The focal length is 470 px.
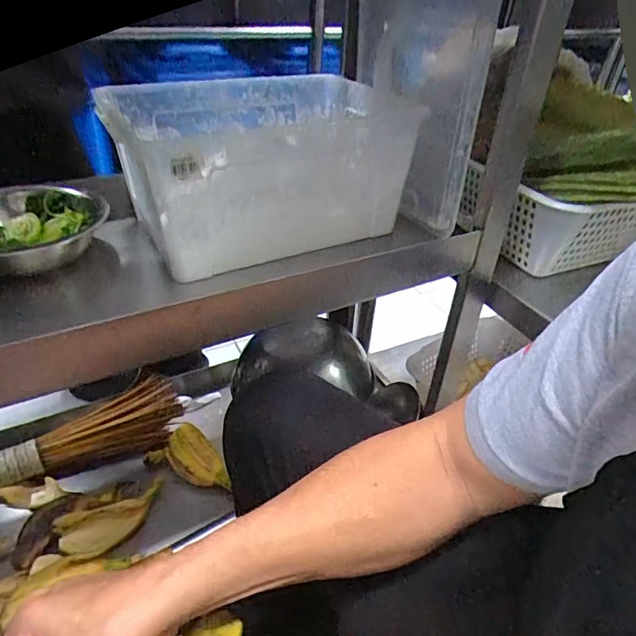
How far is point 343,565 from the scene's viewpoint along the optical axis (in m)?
0.33

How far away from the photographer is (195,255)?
469 mm

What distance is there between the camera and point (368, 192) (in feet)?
1.74

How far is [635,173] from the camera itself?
1.505 feet

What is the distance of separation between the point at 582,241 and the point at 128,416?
66.1 centimetres

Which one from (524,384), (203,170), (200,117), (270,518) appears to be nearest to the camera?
(524,384)

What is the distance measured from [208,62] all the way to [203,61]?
0.048 feet

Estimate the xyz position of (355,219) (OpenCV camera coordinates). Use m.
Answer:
(0.044, -0.113, 0.548)

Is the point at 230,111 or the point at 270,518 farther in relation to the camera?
the point at 230,111

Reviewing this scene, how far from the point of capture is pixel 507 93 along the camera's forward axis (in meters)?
0.41

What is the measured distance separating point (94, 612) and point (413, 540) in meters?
0.21

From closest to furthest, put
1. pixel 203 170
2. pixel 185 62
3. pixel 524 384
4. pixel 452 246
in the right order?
pixel 524 384, pixel 203 170, pixel 452 246, pixel 185 62

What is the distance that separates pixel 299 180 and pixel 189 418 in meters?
0.48

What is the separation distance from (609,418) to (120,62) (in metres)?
1.36

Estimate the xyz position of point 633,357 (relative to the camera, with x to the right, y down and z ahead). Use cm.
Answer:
(14.8, 1.8, 22.2)

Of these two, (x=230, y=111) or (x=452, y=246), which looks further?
(x=230, y=111)

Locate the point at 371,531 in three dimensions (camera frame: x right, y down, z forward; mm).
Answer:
(38, 148, 330)

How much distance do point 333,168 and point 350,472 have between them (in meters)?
0.30

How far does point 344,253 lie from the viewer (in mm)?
565

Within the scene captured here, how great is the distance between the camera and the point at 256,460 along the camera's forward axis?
46.4 cm

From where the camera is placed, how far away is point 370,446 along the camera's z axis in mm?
356

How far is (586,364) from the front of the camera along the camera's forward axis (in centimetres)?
25.4

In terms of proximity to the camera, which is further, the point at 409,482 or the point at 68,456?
the point at 68,456
